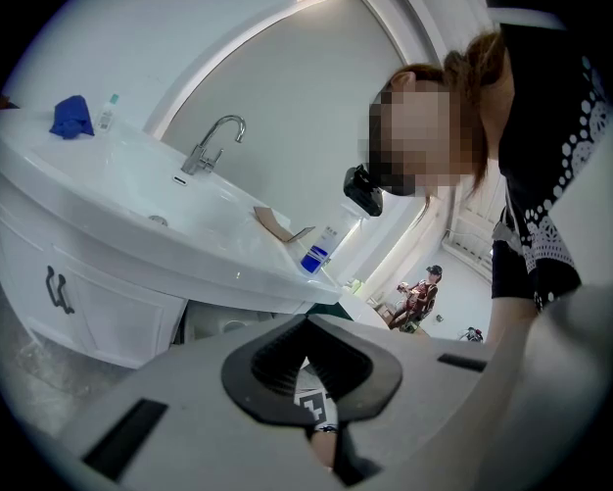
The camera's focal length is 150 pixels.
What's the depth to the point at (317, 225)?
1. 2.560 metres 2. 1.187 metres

2. 1.187 metres

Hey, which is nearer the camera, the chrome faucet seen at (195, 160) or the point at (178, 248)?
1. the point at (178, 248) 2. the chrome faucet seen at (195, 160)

1. the point at (178, 248)

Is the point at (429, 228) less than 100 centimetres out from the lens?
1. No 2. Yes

1. No

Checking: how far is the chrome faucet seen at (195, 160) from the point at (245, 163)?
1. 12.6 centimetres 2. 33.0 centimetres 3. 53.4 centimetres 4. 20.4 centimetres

2. 33.0 centimetres

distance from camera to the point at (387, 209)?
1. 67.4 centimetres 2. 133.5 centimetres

2. 133.5 centimetres

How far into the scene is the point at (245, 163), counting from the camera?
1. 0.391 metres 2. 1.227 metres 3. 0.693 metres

3. 0.693 metres

